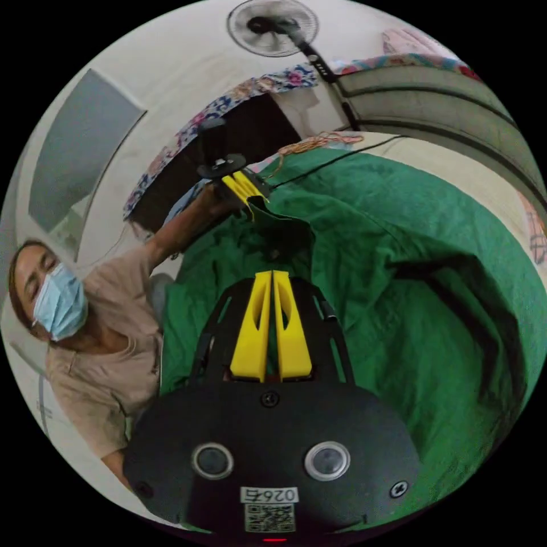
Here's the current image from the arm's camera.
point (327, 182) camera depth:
0.349m
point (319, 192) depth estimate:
0.361m
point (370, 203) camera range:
0.240m
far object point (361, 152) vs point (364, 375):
point (361, 152)
